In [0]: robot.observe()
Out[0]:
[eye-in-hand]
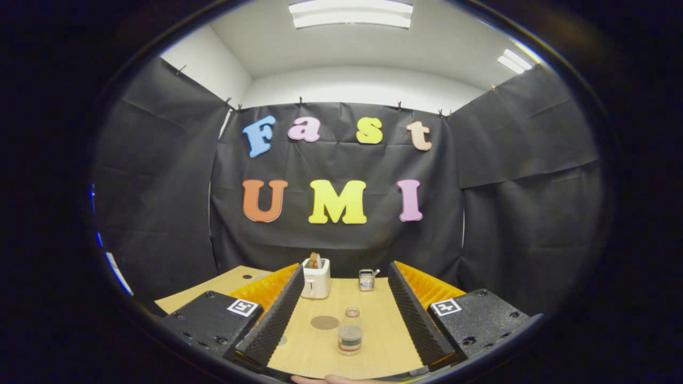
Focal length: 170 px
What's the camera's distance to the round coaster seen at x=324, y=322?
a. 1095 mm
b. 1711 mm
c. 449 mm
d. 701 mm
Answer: c.
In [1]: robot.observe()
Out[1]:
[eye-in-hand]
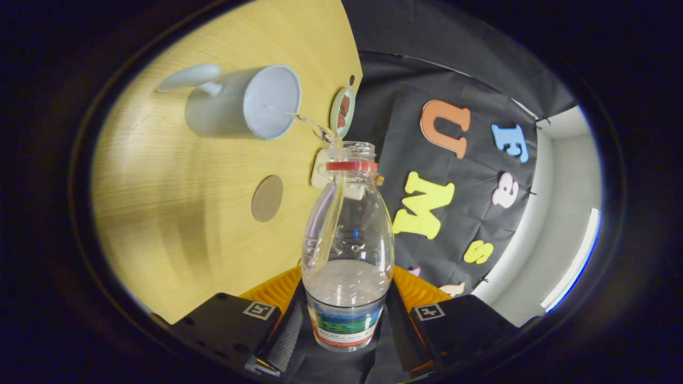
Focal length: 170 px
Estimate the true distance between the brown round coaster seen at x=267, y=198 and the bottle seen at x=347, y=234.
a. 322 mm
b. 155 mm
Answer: a.
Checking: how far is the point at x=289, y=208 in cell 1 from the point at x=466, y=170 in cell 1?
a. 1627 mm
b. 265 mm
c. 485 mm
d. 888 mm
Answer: d.
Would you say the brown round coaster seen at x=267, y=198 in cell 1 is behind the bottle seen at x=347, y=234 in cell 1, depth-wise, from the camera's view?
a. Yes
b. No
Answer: a.
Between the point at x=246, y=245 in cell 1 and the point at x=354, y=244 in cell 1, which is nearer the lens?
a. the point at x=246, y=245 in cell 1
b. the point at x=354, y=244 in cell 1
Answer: b.
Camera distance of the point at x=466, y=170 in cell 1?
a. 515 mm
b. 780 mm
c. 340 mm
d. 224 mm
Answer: b.
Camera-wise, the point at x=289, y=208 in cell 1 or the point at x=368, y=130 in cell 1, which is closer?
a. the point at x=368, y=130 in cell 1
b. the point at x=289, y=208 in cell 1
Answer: b.
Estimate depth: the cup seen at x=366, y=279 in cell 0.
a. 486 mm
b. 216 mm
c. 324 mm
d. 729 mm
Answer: d.
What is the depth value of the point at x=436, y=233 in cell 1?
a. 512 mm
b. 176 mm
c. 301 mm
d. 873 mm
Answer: d.
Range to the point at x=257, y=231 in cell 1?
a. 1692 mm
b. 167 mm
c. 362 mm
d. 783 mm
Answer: c.
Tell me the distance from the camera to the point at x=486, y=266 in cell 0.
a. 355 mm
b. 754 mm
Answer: b.
